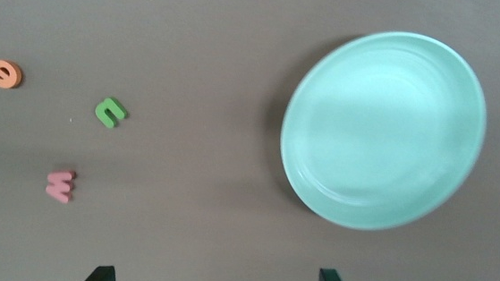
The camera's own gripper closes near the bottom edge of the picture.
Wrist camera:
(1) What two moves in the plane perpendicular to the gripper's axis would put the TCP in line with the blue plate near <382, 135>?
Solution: right 15.6 centimeters / up 5.3 centimeters
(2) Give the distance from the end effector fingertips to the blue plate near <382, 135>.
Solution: about 25.6 centimeters
